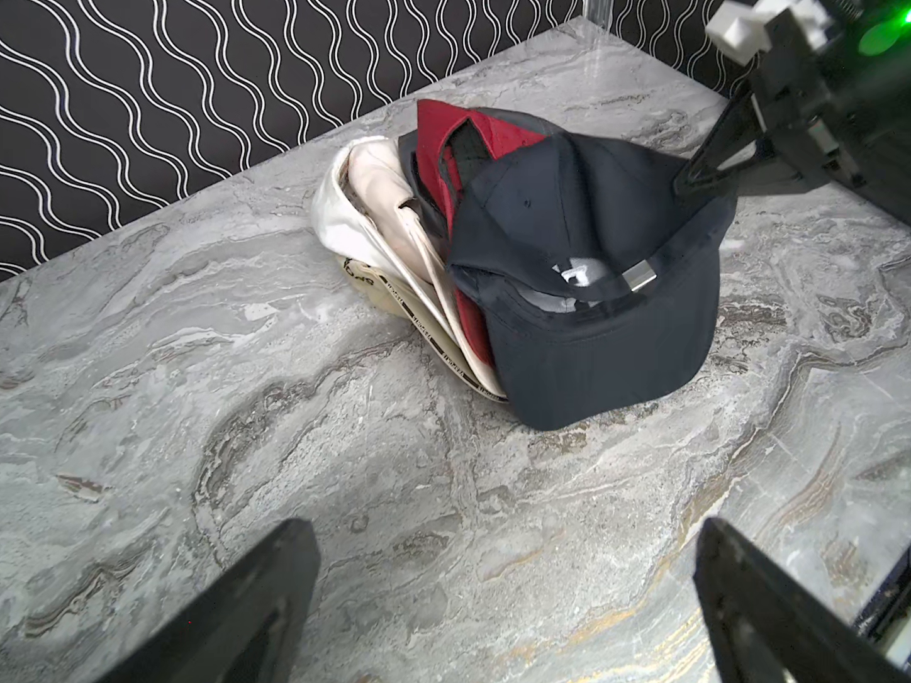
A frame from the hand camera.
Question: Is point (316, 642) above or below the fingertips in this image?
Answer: Below

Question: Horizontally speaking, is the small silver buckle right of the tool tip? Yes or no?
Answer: Yes

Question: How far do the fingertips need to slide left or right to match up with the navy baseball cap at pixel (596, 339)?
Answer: 6.2 cm to the right

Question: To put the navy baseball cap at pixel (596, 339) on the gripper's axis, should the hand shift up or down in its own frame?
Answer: Down

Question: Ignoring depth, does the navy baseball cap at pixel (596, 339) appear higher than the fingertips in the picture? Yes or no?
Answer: Yes

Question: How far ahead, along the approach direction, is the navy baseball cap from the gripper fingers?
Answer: 18.0 cm

